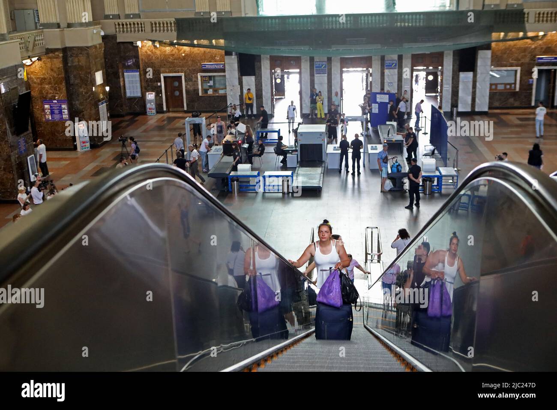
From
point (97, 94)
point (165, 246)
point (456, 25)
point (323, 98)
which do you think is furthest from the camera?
point (323, 98)

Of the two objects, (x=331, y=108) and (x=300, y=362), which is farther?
(x=331, y=108)

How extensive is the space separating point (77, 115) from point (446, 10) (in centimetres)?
1396

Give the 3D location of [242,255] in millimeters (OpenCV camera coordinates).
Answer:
(-332, 471, 6000)

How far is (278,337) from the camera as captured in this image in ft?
23.3

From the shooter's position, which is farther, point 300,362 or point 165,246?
point 300,362

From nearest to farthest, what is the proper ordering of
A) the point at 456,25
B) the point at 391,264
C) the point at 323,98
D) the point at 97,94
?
the point at 391,264 < the point at 456,25 < the point at 97,94 < the point at 323,98

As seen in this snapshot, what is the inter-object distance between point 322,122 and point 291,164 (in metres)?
8.24

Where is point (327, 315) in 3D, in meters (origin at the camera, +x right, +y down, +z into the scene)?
(0.59, 1.31, 7.66)

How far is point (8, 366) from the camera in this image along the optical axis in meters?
2.25

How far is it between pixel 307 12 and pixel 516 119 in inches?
403

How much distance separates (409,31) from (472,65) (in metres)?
9.17

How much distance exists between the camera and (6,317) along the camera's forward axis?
2152 mm

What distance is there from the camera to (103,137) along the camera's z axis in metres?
25.2

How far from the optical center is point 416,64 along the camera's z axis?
2978 cm

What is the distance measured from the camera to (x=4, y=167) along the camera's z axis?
17.9 meters

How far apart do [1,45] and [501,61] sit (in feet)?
68.5

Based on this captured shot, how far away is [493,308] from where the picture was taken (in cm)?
380

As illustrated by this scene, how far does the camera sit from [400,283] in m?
8.14

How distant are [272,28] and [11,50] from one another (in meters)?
8.49

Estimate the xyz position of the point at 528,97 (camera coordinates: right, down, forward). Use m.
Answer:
(11.26, -4.84, 29.20)

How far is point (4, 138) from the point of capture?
1766cm

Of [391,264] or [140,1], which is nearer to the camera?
[391,264]
